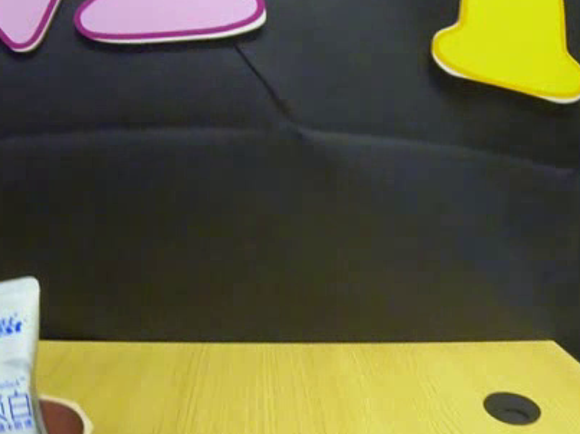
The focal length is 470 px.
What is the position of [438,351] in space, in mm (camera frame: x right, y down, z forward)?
(156, 144, 438)

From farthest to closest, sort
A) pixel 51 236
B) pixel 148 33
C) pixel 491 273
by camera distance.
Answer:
pixel 491 273 > pixel 51 236 > pixel 148 33

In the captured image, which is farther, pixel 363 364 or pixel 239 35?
pixel 363 364

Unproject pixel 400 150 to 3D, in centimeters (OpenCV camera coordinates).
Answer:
(9.8, -7.0, 40.0)

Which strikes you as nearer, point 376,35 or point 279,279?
point 376,35

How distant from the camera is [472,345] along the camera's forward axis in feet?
1.473

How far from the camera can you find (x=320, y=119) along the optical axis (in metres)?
0.386

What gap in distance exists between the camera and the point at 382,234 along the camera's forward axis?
1.396 feet

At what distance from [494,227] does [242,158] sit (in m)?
0.249

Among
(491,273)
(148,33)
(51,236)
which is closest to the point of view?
(148,33)

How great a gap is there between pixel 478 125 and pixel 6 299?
0.399 metres

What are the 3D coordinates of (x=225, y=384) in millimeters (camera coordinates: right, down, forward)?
(-54, 163, 372)

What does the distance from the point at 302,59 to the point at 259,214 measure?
6.28 inches

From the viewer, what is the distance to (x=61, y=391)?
1.136 ft

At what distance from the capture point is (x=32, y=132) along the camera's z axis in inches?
14.07

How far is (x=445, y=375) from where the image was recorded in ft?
1.267

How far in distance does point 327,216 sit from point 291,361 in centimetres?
15.8

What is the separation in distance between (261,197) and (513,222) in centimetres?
24.9

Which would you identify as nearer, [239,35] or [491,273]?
[239,35]

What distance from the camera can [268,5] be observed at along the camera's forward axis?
0.351 m

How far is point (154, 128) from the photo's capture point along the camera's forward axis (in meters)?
0.372

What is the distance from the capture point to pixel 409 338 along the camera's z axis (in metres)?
0.470

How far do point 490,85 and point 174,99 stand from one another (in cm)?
28.0
